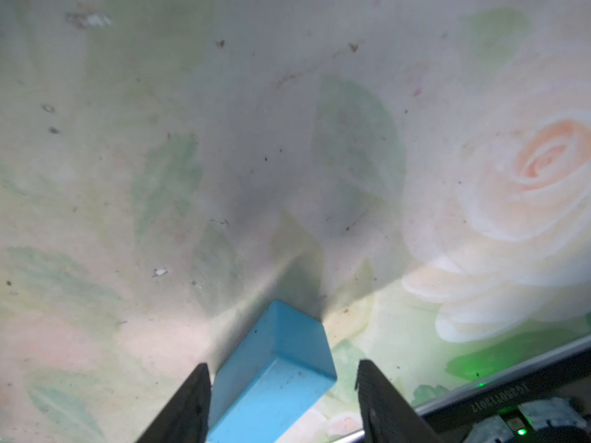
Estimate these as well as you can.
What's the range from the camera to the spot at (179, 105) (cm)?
7.7
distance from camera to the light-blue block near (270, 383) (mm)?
88
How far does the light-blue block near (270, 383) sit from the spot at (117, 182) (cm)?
8.6
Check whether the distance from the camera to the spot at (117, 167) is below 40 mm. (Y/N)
N
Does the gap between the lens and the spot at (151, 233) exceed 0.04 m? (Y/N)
Y
